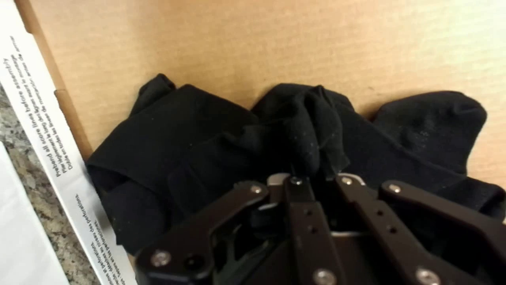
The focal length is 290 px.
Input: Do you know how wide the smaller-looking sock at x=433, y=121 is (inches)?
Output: 2.6
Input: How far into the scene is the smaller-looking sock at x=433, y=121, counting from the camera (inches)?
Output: 8.0
